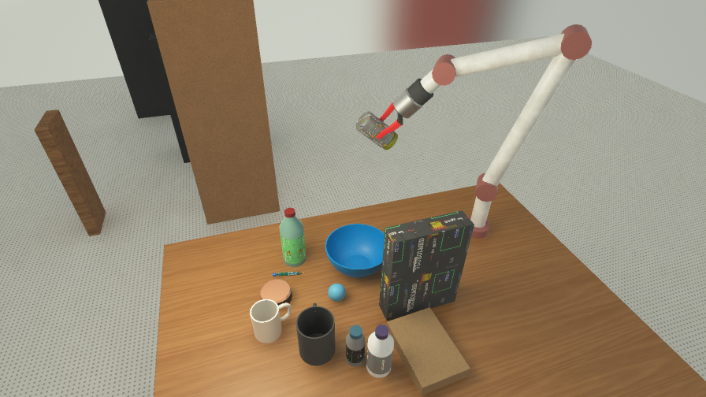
sensor-to-mug at (265, 313) distance ... 106.1 centimeters.
greater camera distance (the spot at (434, 338), the bottle at (292, 239)) ... The bottle at (292, 239).
depth of the spot at (427, 324) ... 103.5 centimeters.
